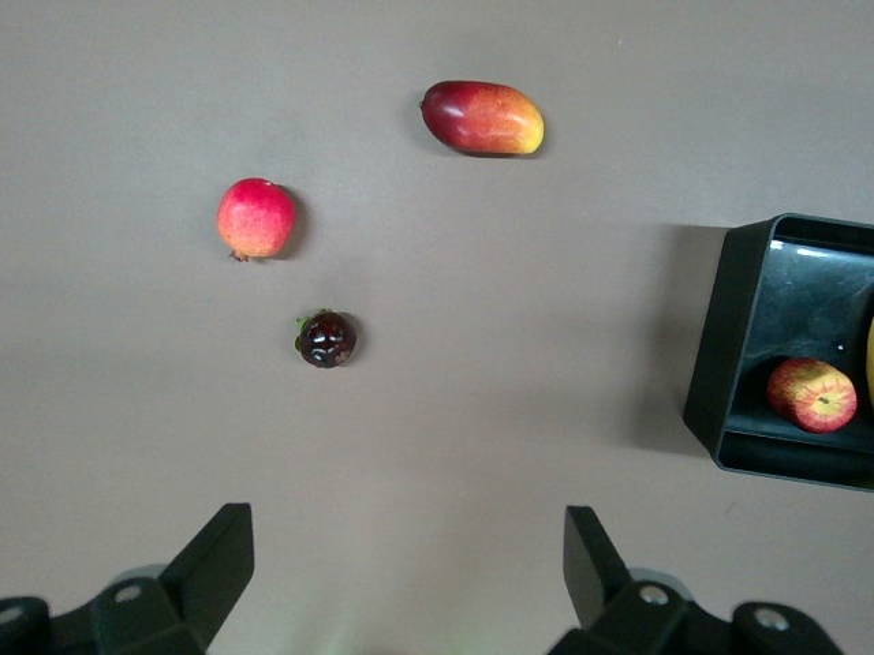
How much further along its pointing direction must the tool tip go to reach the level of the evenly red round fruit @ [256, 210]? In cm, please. 36.5 cm.
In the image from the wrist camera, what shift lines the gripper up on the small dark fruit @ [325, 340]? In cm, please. 11.1 cm to the left and 2.1 cm up.
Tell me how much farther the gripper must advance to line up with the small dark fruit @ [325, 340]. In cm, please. 39.1 cm.
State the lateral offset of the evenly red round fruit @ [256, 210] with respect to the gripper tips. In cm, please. 17.1 cm to the left.
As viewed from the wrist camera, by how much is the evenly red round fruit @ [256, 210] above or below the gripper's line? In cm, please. 15.1 cm up.
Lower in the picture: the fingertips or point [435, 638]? Point [435, 638].
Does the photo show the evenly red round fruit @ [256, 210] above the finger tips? Yes.
